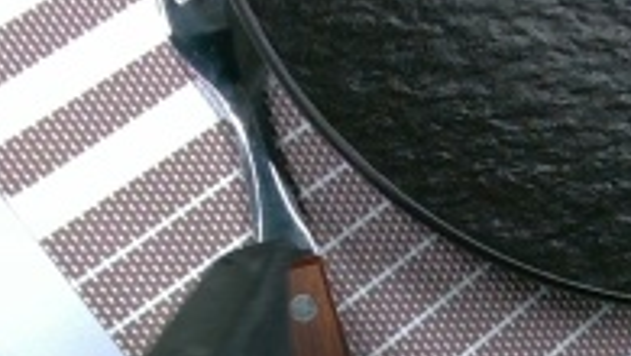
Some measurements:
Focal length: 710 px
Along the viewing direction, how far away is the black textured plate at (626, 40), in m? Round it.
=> 0.16m
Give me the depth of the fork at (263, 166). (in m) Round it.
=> 0.16m
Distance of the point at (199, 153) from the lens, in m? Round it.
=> 0.16m
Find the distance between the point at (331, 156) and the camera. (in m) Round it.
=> 0.16m
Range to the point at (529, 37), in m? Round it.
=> 0.16m
